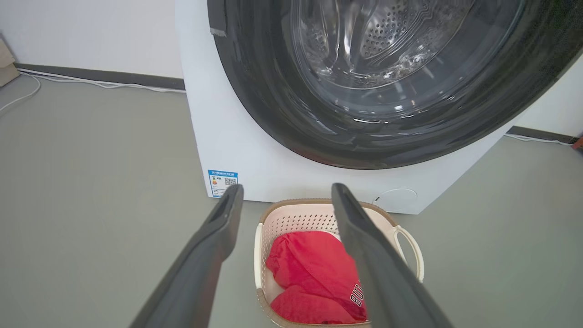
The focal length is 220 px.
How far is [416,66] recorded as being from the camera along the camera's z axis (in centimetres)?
36.1

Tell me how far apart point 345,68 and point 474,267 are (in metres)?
0.63

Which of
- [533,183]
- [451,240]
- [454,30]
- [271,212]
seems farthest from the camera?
[533,183]

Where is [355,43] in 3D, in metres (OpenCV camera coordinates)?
(0.102, -0.176, 0.342)

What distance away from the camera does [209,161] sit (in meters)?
0.51

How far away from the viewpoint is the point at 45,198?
21.26 inches

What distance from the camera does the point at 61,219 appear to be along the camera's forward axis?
1.682 feet

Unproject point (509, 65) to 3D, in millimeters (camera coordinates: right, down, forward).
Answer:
(321, -134, 310)

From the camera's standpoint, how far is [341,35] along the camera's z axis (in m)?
0.33

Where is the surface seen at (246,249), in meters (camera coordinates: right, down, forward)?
(-0.101, 0.215, 0.522)

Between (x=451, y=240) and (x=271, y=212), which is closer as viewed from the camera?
(x=271, y=212)

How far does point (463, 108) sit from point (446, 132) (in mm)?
46

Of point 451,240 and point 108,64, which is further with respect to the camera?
point 108,64

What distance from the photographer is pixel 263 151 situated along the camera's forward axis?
480 mm

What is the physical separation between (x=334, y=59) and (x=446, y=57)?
177 mm

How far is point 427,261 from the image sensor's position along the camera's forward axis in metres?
0.56

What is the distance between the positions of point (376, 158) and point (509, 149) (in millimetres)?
930

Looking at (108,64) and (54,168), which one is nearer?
(54,168)

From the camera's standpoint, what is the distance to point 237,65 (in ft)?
1.05

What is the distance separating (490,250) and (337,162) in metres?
0.57

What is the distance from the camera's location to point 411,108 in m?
0.39

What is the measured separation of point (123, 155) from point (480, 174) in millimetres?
1215

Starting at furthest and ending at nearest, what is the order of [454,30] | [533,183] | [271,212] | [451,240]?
[533,183]
[451,240]
[271,212]
[454,30]
